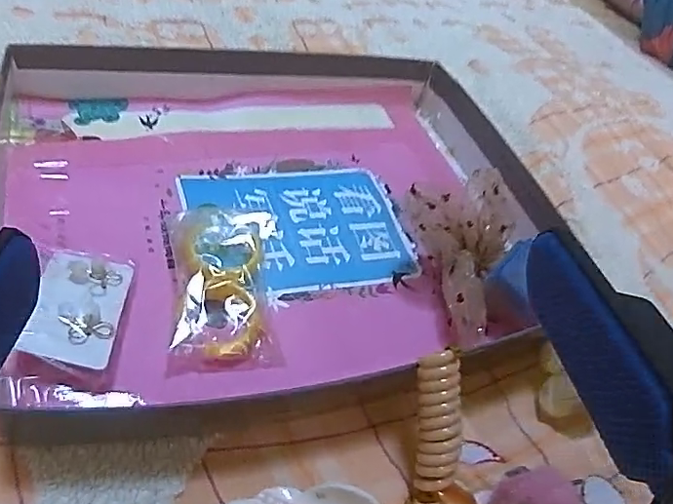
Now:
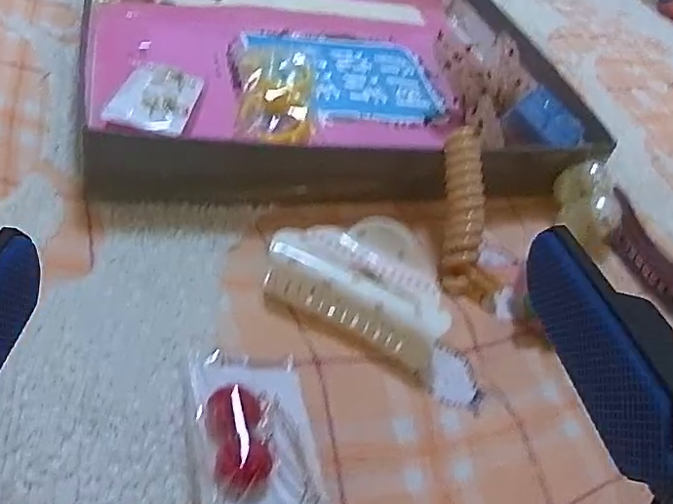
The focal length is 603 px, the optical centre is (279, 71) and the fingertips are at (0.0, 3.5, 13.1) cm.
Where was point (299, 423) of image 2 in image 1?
out of view
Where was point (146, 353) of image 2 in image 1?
out of view
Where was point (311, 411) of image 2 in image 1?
out of view
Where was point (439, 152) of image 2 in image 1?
[409, 372]
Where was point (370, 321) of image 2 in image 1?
out of view
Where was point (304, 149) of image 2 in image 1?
[252, 398]
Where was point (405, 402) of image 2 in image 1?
out of view
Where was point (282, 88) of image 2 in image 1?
[225, 275]
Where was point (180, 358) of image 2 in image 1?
out of view
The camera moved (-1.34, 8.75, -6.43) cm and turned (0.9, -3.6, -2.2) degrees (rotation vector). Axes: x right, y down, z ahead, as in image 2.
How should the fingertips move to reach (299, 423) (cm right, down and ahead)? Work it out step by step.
In image 1: out of view, so can't triangulate
Estimated depth ≈ 17.5 cm
Right of the camera ≈ 0.7 cm
Down from the camera ≈ 11.7 cm
Offset = (right, down, depth) − fingertips = (0.7, 11.7, 17.5) − (0.0, 3.5, 13.1) = (0.7, 8.2, 4.4) cm
If I closed now, would that point be between the fingertips? no
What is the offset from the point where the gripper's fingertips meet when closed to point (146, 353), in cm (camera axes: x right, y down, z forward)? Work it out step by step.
In image 1: out of view, so can't triangulate
Estimated depth ≈ 19.0 cm
Right of the camera ≈ -4.6 cm
Down from the camera ≈ 9.8 cm
Offset = (right, down, depth) − fingertips = (-4.6, 9.8, 19.0) − (0.0, 3.5, 13.1) = (-4.6, 6.3, 5.9) cm
If I closed now, would that point be between the fingertips? no
